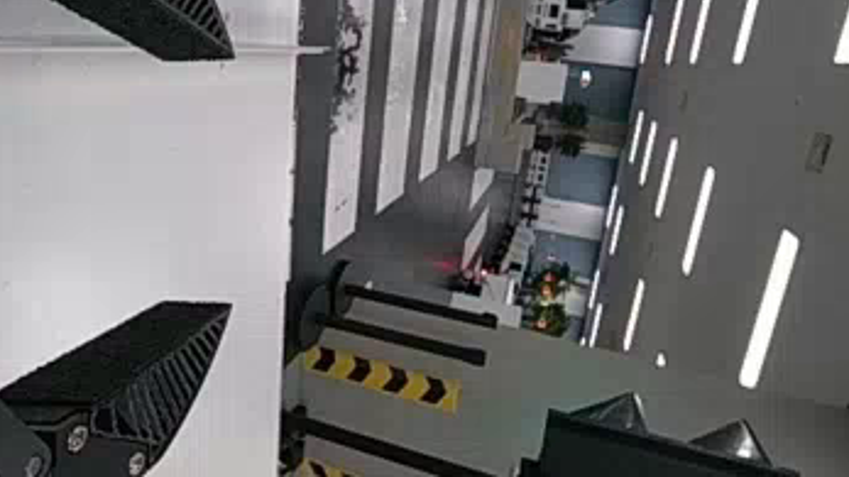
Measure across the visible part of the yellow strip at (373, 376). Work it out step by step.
True size ≈ 79.5 cm
Opposite edges: (303, 358), (459, 398)
Apparent size = √((459 - 303)² + (398 - 358)²) = 161 px
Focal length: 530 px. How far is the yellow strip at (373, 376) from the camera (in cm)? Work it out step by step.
Depth = focal length × true size / apparent size = 530 × 79.5 / 161 = 261.7 cm
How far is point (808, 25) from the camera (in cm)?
400.4
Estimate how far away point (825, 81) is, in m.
3.537
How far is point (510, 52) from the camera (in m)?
7.085
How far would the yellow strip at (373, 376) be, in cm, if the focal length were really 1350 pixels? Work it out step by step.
Depth = focal length × true size / apparent size = 1350 × 79.5 / 161 = 666.6 cm
